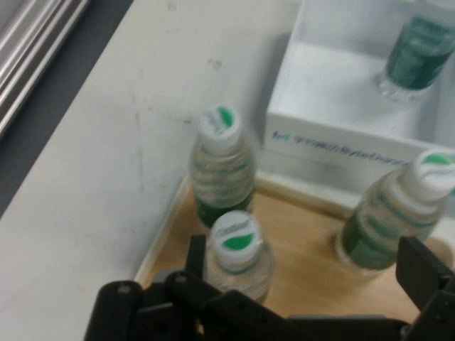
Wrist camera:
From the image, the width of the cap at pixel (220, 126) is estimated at 3.1 cm.
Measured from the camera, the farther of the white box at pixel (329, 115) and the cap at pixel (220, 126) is the white box.
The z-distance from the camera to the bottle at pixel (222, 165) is 33.6 cm.
